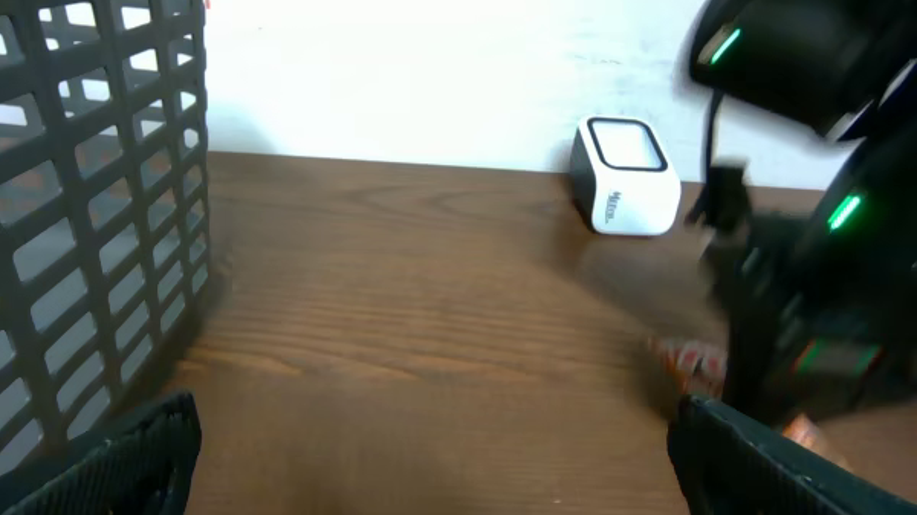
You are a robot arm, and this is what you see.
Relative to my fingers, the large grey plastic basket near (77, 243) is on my left.
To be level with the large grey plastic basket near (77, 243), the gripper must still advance 98 millimetres.
